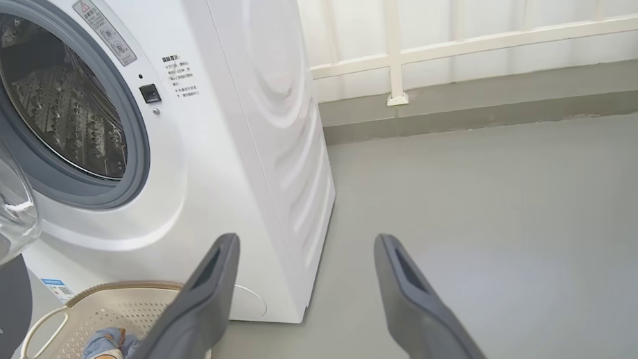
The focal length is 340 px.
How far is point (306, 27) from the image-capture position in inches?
44.26

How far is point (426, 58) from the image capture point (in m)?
1.097

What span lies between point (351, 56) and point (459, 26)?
32.9 cm

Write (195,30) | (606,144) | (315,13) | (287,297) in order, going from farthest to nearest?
(315,13) → (606,144) → (287,297) → (195,30)

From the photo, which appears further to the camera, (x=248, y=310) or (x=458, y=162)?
(x=458, y=162)

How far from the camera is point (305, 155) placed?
66.2 centimetres

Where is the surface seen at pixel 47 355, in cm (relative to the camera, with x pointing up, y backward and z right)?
(-29.1, -52.4, -44.7)

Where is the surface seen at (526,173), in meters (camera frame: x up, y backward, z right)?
(0.015, -0.846, 0.489)

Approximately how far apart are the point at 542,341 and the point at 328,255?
1.280ft

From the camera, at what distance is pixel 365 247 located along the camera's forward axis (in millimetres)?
740

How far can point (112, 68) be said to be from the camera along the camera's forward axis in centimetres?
38.9

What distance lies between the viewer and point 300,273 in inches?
23.15

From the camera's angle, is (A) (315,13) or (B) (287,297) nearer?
(B) (287,297)

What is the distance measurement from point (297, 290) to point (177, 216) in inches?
8.97

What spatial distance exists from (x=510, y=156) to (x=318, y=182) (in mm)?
524

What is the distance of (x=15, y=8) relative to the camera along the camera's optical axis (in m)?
0.363

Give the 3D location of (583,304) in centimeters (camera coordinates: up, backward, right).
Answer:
(-19.0, -53.8, 40.3)

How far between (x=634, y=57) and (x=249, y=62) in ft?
4.101

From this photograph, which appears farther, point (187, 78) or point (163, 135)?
point (163, 135)

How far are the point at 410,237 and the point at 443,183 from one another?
21.4 cm

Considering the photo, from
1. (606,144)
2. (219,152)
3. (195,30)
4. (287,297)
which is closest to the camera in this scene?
(195,30)

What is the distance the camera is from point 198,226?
489 mm

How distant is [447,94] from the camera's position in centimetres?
117.8
